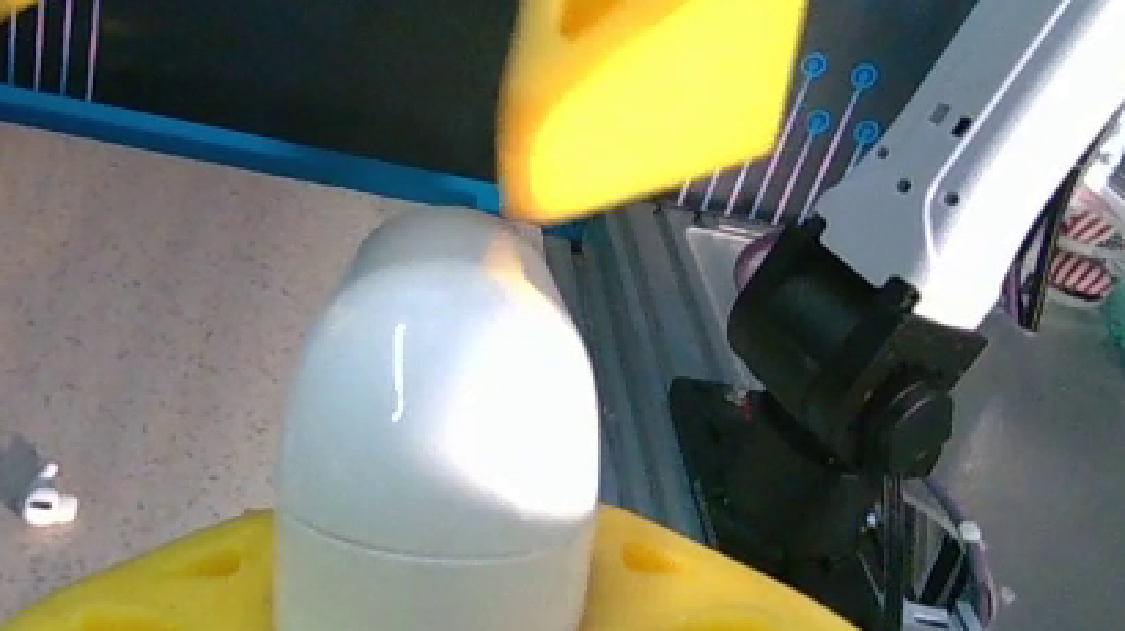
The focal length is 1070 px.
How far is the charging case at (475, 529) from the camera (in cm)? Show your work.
Real size ≈ 2.0 cm
Edge pixels: (275, 529), (594, 529)
Apparent size = 594 - 275 = 319 px
Distance from the camera = focal length × real size / apparent size = 1070 × 2.0 / 319 = 6.7 cm
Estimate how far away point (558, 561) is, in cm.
6.4
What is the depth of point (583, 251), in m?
0.725
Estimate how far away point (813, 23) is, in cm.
71.0
